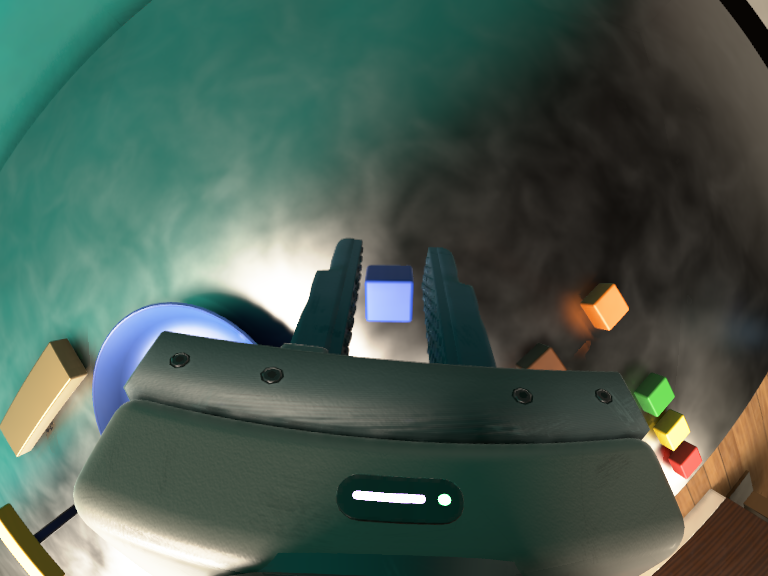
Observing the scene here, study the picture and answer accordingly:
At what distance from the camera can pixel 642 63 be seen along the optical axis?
26.3cm

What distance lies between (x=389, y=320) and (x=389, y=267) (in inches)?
1.17

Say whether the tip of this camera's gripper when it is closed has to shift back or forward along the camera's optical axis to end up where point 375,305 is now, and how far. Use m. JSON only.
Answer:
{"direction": "forward", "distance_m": 0.041}

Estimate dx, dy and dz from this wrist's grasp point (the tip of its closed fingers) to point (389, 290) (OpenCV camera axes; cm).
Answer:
(-0.1, 1.2, 3.6)

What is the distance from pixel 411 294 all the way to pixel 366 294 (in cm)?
2.4

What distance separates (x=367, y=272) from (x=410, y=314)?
0.033 metres

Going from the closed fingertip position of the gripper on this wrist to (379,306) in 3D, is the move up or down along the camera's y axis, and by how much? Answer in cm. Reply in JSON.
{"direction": "down", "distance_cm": 2.1}

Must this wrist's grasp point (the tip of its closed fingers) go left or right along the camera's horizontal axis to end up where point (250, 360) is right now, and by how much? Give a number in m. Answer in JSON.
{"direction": "left", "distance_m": 0.031}

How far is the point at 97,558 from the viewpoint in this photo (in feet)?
0.855

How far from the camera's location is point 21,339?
10.03 inches

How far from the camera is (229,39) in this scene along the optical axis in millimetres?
255

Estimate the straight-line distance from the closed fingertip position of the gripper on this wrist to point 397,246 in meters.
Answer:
0.100

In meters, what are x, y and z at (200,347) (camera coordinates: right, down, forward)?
(-0.039, 0.013, 0.074)

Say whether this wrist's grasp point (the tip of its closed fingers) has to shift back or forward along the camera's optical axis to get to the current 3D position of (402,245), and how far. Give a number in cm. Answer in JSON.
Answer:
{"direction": "forward", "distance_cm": 9.8}

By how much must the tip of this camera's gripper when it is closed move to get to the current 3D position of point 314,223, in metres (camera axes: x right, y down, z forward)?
(-0.053, -0.034, 0.096)

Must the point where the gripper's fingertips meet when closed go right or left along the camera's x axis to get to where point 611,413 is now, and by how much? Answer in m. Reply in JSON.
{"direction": "right", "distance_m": 0.045}

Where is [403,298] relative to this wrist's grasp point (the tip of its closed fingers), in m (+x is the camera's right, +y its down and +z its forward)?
(0.006, 0.016, 0.038)

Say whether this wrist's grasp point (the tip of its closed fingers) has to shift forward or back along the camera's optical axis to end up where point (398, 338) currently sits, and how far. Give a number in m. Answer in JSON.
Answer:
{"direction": "forward", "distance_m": 0.099}

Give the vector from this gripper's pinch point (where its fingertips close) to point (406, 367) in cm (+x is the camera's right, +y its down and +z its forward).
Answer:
(0.1, 2.7, -8.7)

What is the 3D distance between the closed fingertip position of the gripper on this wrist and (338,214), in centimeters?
11.1
